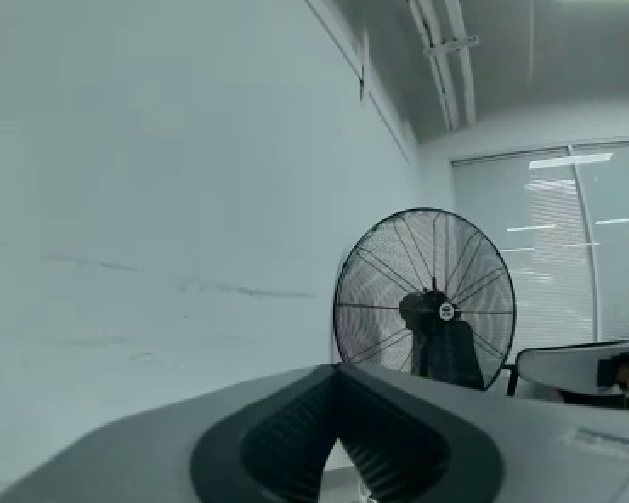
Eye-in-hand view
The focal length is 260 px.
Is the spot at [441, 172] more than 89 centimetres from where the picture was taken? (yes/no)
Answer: yes
